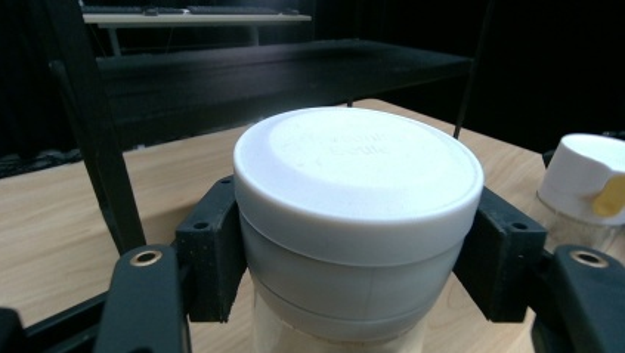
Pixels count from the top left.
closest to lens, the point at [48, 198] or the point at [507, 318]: the point at [507, 318]
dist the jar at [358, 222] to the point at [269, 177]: 0.8 inches
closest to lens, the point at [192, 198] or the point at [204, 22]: the point at [192, 198]
